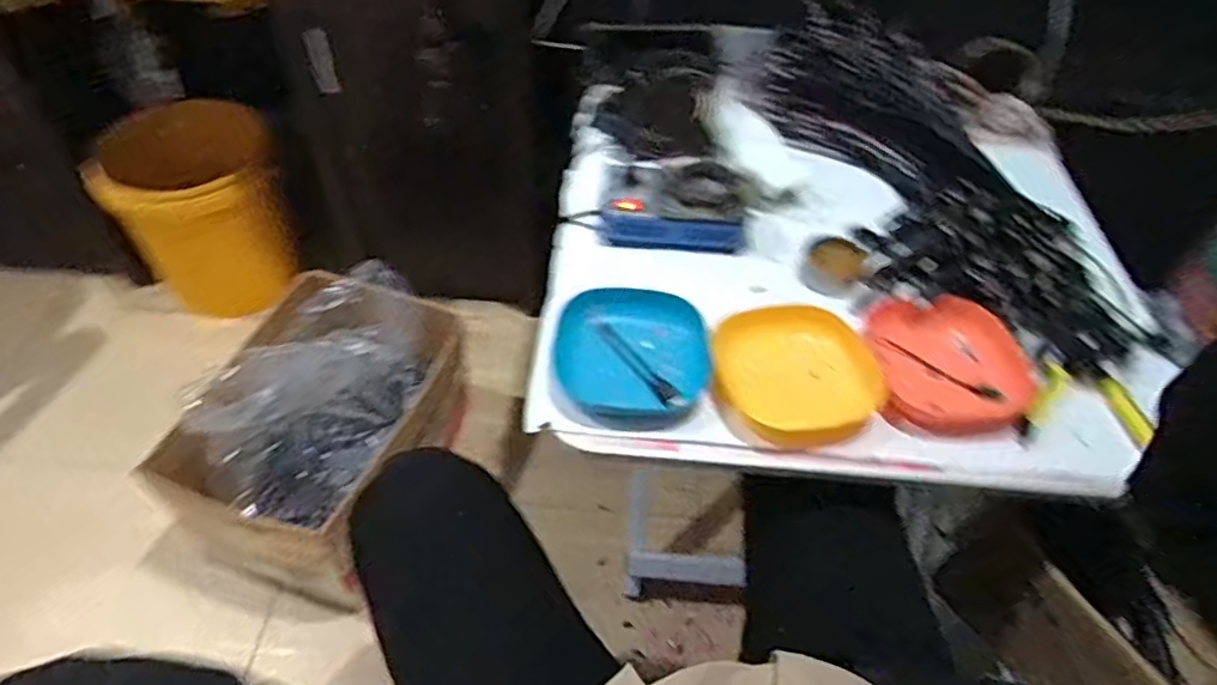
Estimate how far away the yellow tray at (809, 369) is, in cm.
66.9
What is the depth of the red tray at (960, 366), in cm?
69.0
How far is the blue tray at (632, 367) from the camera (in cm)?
68.1
